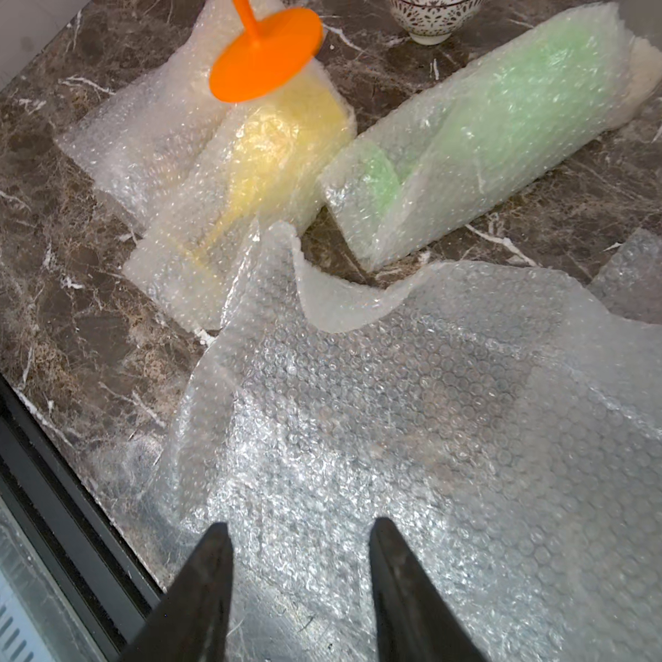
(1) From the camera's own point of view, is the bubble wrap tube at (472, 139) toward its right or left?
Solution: right
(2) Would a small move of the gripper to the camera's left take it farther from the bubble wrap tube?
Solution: yes
